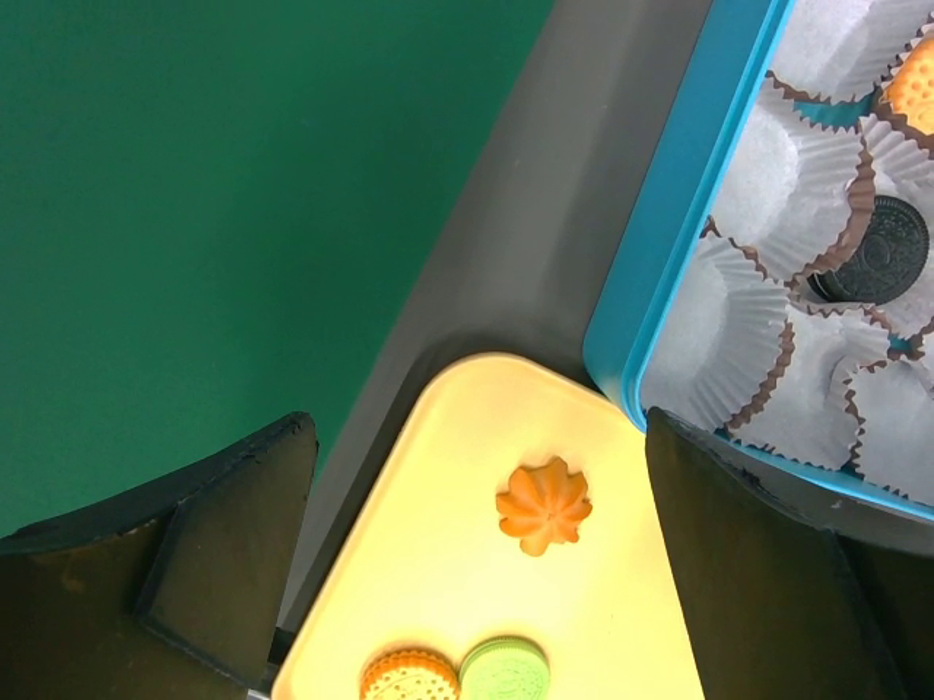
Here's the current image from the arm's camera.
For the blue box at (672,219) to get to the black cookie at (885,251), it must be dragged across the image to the right.
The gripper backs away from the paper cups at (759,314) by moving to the left.
